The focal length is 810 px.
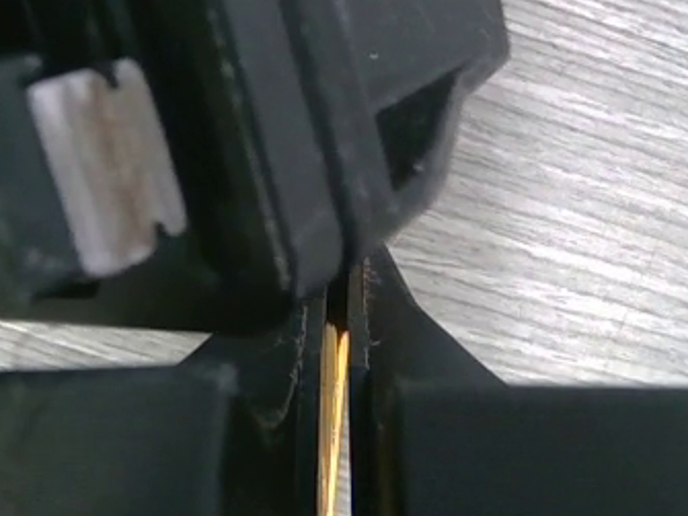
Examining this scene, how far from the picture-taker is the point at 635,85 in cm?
15.1

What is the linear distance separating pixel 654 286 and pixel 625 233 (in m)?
0.01

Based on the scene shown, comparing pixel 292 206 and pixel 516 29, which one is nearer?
pixel 292 206

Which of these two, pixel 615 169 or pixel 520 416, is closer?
pixel 520 416

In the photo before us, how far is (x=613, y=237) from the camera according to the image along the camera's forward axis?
6.30 inches

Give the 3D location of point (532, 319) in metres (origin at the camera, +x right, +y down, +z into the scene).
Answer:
(0.038, 0.012, 0.165)

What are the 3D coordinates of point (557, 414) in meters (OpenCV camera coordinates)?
(0.009, 0.007, 0.035)

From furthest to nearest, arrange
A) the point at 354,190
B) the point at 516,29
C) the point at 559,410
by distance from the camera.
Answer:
the point at 516,29 > the point at 354,190 > the point at 559,410

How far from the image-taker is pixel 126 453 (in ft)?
0.12

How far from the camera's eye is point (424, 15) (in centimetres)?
9.0

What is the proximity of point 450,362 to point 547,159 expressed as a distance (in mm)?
77

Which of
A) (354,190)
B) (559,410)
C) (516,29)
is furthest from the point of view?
(516,29)

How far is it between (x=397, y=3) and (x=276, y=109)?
0.04m

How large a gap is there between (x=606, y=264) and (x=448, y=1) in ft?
0.28

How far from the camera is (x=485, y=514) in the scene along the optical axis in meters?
0.04

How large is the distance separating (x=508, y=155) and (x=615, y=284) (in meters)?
0.04

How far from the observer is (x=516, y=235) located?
160 mm

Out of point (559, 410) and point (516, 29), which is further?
point (516, 29)

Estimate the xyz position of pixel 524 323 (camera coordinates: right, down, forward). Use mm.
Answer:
(37, 13, 165)

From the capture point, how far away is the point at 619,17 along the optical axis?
5.82 inches

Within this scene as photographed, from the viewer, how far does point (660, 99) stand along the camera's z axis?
152mm

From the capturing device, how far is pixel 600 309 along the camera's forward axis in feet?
0.54

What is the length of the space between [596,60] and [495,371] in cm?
6.5
